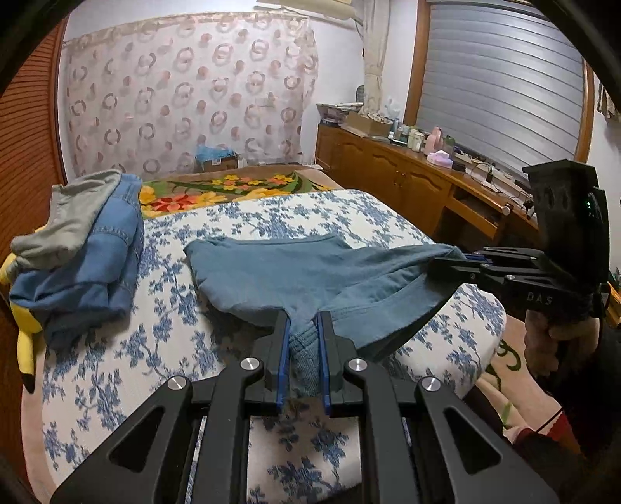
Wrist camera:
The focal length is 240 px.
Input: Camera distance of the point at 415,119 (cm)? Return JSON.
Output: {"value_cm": 165.1}
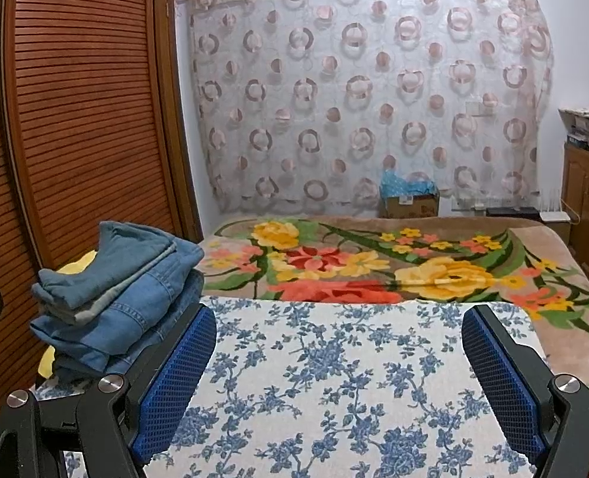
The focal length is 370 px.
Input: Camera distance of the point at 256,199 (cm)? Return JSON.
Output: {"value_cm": 255.3}
